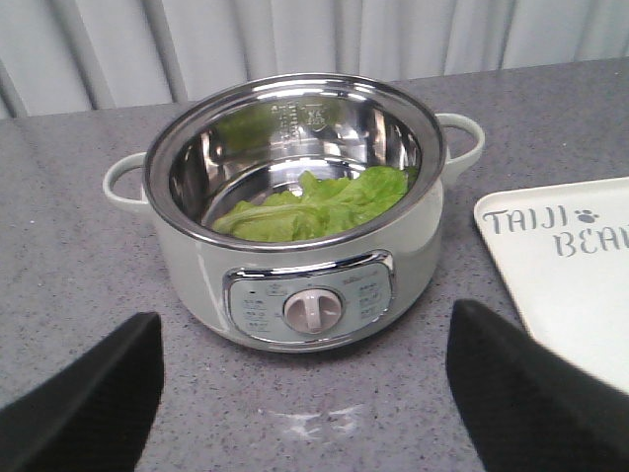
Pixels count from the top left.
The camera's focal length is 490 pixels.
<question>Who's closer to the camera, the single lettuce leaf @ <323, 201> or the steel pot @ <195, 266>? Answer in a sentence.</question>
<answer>The nearer to the camera, of the single lettuce leaf @ <323, 201> and the steel pot @ <195, 266>, is the steel pot.</answer>
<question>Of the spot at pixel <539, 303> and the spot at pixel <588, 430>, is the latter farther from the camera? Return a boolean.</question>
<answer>false</answer>
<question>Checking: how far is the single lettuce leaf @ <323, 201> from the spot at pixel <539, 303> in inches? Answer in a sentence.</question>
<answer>The segment joining the single lettuce leaf @ <323, 201> and the spot at pixel <539, 303> has a length of 7.9in.</answer>
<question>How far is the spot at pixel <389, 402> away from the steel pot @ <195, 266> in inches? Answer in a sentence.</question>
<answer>The 3D distance between the spot at pixel <389, 402> and the steel pot @ <195, 266> comes to 6.9in.</answer>
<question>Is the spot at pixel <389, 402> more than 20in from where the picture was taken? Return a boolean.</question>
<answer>false</answer>
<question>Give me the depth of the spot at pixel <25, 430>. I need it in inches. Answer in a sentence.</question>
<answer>Relative to the camera, the spot at pixel <25, 430> sits at a depth of 2.8in.</answer>
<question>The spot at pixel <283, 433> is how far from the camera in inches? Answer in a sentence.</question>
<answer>Seen from the camera, the spot at pixel <283, 433> lies at a depth of 14.2in.</answer>
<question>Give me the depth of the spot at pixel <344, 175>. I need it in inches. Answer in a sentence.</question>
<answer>Measured from the camera, the spot at pixel <344, 175> is 19.0in away.</answer>
